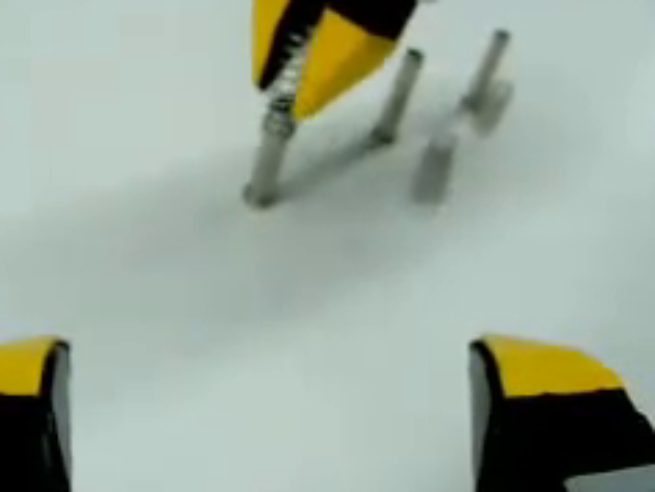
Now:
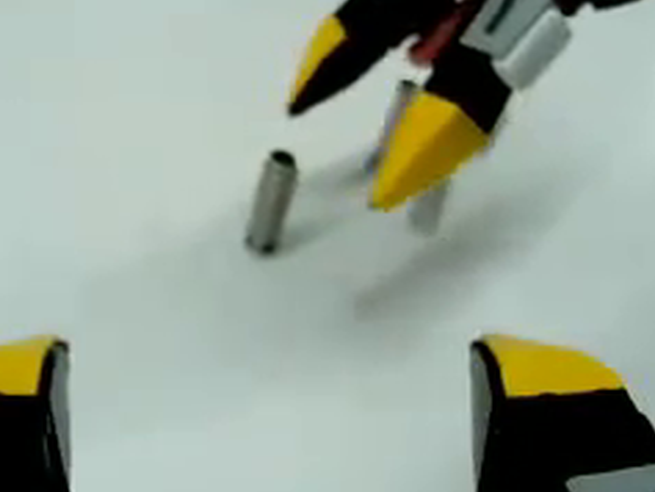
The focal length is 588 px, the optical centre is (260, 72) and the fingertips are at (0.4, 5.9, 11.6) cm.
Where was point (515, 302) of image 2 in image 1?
[510, 289]
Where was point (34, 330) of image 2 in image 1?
[34, 328]
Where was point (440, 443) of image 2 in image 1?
[434, 429]
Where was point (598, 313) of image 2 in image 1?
[595, 305]
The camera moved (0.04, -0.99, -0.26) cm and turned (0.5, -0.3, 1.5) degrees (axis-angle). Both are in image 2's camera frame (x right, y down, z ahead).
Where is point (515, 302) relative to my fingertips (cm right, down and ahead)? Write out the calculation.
Match in image 1: (510, 289)
Lens distortion: too large to triangulate
Depth by eye ~ 26.1 cm
Right of the camera ~ 12.9 cm
Down from the camera ~ 11.7 cm
Offset = (right, down, depth) - fingertips = (12.9, 11.7, 26.1) - (0.4, 5.9, 11.6) = (12.5, 5.8, 14.5) cm
Between the fingers? no
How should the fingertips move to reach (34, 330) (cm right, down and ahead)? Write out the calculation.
Match in image 1: (34, 328)
Lens distortion: too large to triangulate
Depth by eye ~ 21.1 cm
Right of the camera ~ -9.2 cm
Down from the camera ~ 10.6 cm
Offset = (right, down, depth) - fingertips = (-9.2, 10.6, 21.1) - (0.4, 5.9, 11.6) = (-9.6, 4.7, 9.5) cm
Between the fingers? no
